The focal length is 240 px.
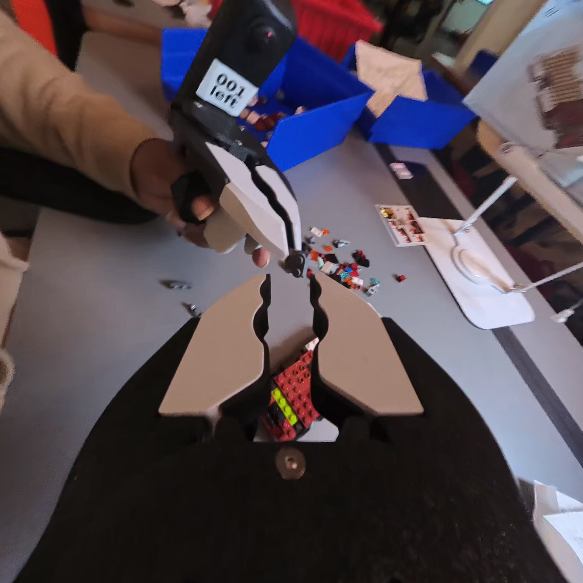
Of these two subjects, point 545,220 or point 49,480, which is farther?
point 545,220

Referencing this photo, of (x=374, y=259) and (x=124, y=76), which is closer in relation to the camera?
(x=374, y=259)

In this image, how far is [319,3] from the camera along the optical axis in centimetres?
55.2

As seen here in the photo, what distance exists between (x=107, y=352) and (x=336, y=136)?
49.8cm

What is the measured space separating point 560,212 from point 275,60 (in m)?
0.354

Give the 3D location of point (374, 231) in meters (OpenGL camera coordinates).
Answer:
(0.139, 0.101, -0.410)

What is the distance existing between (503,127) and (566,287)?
91.11 inches

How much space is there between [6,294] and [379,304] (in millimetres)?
379

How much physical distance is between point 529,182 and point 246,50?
0.356 meters

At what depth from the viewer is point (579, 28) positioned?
0.868 feet

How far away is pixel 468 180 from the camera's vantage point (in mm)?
1933

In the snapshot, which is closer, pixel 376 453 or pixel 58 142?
pixel 376 453

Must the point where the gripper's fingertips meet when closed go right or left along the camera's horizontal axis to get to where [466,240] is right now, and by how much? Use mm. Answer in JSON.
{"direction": "right", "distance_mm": 337}

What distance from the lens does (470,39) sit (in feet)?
11.498

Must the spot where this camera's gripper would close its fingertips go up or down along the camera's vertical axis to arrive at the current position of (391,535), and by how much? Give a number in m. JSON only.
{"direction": "down", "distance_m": 0.049}

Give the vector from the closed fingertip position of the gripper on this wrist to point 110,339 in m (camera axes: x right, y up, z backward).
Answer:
(-0.162, -0.052, -0.075)

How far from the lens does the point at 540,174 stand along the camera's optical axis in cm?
29.4

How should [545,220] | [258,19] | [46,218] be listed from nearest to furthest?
1. [258,19]
2. [46,218]
3. [545,220]

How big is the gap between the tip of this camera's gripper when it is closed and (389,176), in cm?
48.9

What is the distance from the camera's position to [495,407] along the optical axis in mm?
306

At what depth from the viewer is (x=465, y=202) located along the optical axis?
56.3 centimetres

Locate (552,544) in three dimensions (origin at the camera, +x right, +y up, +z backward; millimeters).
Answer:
(230, -222, -215)

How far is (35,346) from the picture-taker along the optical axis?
20.1 centimetres

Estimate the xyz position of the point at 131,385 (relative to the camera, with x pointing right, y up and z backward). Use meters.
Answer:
(-0.045, -0.027, -0.069)

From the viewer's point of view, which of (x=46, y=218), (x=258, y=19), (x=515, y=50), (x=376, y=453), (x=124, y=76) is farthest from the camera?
(x=124, y=76)

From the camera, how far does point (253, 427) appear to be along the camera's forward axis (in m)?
0.217

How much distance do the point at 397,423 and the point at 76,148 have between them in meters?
0.325
